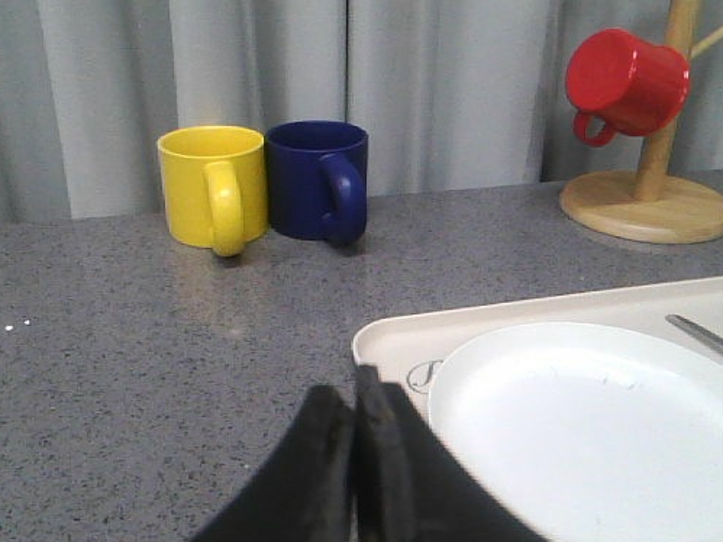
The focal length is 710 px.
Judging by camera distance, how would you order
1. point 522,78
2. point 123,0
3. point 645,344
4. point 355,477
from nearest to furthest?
1. point 355,477
2. point 645,344
3. point 123,0
4. point 522,78

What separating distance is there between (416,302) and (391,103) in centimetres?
23.3

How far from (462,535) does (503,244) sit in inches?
21.48

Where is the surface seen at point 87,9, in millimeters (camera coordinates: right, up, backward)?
(-221, 211, -574)

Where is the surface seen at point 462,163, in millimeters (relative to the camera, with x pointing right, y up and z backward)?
(100, 107, -704)

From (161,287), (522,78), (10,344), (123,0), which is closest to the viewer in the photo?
(10,344)

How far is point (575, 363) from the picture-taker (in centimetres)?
44.0

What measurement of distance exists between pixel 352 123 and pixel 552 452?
0.381 meters

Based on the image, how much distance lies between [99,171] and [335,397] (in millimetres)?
579

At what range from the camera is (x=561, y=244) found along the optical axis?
60.2cm

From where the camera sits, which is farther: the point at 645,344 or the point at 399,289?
the point at 399,289

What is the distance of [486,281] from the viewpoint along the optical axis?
54.4cm

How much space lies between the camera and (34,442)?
0.381 metres

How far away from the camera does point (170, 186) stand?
58.3 cm

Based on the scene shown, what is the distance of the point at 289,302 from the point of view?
1.685 feet

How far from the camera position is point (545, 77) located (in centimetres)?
67.7

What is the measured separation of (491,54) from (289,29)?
0.612 feet

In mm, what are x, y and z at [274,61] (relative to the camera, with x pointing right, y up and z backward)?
(-79, 189, -641)

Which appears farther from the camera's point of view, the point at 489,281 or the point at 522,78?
the point at 522,78

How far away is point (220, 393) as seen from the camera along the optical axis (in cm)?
41.9

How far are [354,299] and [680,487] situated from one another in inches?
9.68

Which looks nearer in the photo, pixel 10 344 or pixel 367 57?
pixel 10 344

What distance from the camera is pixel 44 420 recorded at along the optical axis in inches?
15.64
